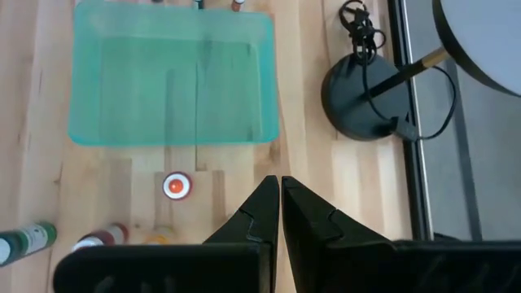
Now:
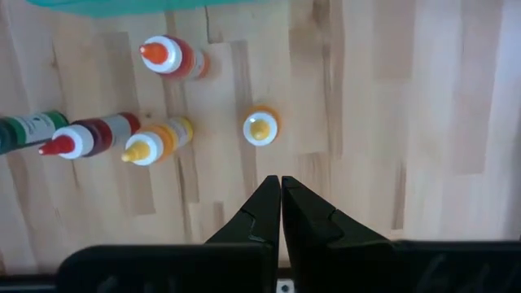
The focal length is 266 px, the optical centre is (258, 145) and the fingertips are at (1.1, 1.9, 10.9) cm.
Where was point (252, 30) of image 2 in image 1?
[228, 163]
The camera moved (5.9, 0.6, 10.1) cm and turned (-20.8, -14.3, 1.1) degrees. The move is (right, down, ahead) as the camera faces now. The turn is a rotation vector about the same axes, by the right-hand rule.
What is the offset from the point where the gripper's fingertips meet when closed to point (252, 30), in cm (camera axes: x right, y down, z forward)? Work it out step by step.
Match in image 1: (228, 163)
Lens distortion: small
Corrected for the turn = (228, 163) rotated by (20.8, 14.3, -1.1) degrees = (295, 63)
Shift in x = 295 − 252 = 43 px
Pixels from centre = 295 − 258 = 37 px
Depth = (focal length × move right − pixels from centre × move ahead) ÷ shift = (266 × 5.9 − 37 × 10.1) ÷ 43 = (1569.4 − 373.7) ÷ 43 = 1195.7 ÷ 43 = 27.8 cm
Right of the camera = (x − centre x) × depth ÷ focal length = (252 − 258) × 27.8 ÷ 266 = -0.6 cm
Down from the camera = (y − centre y) × depth ÷ focal length = (30 − 145) × 27.8 ÷ 266 = -12.0 cm
From the fingertips = (right, down, depth) − fingertips = (-0.6, -12.0, 27.8) − (1.1, 1.9, 10.9) = (-1.7, -13.9, 16.9) cm
If I closed now, would that point be between the fingertips? no
